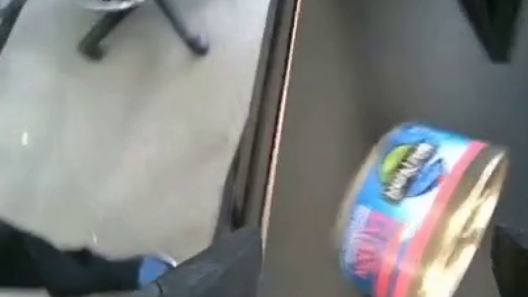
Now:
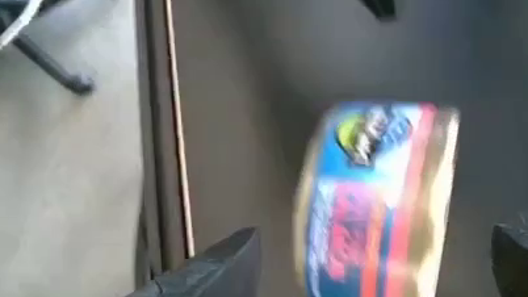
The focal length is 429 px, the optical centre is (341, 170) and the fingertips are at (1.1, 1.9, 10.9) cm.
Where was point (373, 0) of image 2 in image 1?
[490, 45]
